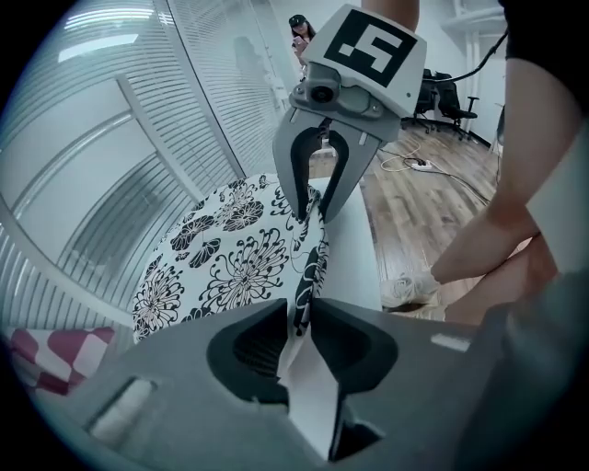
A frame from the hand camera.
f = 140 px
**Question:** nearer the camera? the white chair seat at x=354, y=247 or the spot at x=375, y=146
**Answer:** spot at x=375, y=146

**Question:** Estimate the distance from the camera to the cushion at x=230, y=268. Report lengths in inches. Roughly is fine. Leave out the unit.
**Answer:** 6

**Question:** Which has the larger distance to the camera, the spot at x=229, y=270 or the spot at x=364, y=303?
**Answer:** spot at x=229, y=270

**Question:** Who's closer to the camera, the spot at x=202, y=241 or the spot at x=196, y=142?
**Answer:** spot at x=202, y=241

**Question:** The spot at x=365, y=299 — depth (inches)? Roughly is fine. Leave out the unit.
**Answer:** 5

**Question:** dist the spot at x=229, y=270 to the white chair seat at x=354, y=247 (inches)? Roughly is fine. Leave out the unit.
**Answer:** 6

